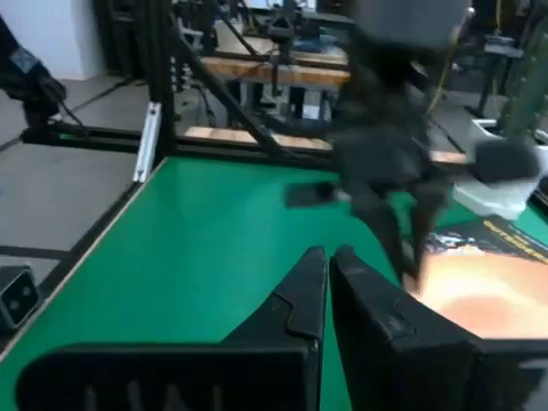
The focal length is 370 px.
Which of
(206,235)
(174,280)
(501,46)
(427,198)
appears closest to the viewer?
(427,198)

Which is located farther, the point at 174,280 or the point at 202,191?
the point at 202,191

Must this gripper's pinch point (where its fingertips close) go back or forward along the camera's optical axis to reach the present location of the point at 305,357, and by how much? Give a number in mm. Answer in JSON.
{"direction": "back", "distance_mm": 72}

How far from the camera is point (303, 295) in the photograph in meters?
0.074

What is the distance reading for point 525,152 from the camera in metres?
0.253

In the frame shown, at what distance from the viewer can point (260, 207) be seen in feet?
1.936

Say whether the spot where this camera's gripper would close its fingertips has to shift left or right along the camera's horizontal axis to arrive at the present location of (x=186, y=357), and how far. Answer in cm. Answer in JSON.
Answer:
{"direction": "left", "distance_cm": 2.6}

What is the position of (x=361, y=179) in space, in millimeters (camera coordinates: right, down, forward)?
(63, -18, 263)

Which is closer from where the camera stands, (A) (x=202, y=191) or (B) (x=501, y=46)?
(A) (x=202, y=191)

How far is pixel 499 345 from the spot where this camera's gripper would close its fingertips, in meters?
0.075

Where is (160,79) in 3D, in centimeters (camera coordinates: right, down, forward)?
(-19.9, -22.3, 67.0)

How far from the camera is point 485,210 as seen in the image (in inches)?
23.66

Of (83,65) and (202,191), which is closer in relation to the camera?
(202,191)

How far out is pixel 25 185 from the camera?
2217mm

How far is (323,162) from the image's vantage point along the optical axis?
72.0 cm

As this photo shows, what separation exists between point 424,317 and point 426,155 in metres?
0.211

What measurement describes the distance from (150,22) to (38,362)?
2.273ft

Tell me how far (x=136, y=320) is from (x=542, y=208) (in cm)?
67.6

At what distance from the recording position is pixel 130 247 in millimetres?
490

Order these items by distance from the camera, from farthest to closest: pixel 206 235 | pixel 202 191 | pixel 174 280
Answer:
1. pixel 202 191
2. pixel 206 235
3. pixel 174 280

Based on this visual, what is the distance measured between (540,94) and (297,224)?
408 mm

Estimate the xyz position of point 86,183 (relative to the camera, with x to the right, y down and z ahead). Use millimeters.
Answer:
(-1106, -132, 2275)

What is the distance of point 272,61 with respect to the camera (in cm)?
164.9

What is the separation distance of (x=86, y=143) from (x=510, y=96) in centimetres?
76.3

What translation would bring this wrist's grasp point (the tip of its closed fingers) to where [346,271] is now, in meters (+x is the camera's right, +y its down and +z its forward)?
(-0.002, -0.003, -0.024)

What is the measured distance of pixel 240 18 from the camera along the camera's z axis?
6.292 ft

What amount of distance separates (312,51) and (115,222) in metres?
1.572
